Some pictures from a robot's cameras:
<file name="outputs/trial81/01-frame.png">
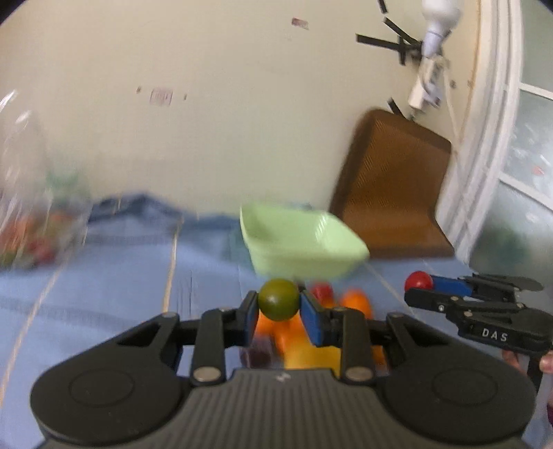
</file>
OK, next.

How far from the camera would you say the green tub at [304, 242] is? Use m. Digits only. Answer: 0.469
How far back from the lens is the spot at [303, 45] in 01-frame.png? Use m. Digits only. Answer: 0.355
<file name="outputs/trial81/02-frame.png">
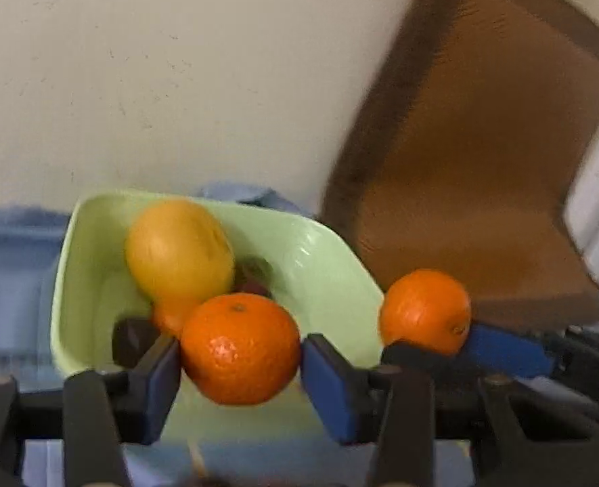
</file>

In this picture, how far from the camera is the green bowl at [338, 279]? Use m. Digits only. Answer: 0.321
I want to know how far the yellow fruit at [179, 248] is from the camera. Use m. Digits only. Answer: 0.271
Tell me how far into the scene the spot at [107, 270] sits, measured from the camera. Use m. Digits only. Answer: 0.301
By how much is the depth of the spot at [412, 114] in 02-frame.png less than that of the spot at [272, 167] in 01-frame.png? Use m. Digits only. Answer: 0.080
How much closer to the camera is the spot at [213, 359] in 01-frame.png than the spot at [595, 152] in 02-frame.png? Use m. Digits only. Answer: 0.512
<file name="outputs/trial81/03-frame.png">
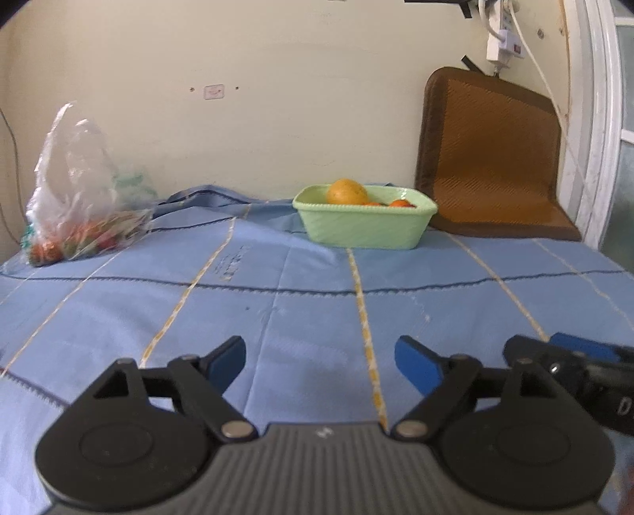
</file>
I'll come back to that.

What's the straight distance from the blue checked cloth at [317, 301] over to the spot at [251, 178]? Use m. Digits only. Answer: 0.319
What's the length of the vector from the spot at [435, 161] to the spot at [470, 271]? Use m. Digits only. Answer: 0.261
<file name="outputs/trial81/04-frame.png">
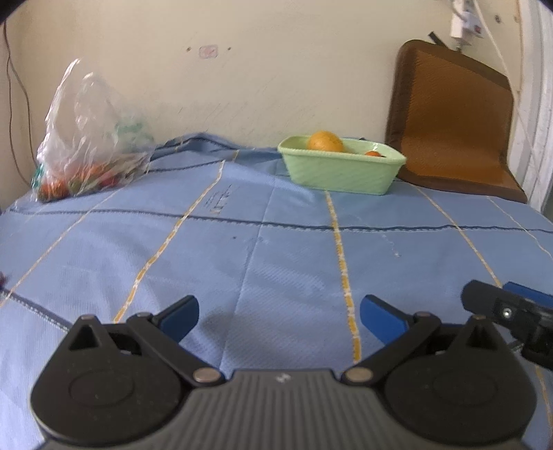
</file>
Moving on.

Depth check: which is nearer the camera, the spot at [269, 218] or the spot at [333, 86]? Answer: spot at [269, 218]
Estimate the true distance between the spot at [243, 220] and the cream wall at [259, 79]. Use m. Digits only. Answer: 0.310
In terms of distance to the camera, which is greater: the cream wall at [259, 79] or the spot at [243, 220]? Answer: cream wall at [259, 79]
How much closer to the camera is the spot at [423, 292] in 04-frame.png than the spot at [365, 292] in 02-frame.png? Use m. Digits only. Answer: 0.123
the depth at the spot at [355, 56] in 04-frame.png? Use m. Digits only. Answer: 0.381
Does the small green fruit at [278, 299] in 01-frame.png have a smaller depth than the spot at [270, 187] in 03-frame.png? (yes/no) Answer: yes
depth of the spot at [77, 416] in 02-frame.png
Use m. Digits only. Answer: 0.080
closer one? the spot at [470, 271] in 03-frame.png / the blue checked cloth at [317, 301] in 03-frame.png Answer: blue checked cloth at [317, 301] in 03-frame.png
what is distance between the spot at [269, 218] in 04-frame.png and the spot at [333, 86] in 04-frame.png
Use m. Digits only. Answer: 0.324
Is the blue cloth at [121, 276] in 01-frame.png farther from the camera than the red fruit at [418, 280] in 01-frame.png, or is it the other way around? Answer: blue cloth
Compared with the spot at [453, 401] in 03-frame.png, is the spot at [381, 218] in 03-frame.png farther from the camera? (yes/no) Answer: yes
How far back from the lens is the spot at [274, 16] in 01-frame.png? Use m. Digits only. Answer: 0.312
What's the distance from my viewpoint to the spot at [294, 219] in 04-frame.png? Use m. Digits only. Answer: 0.266
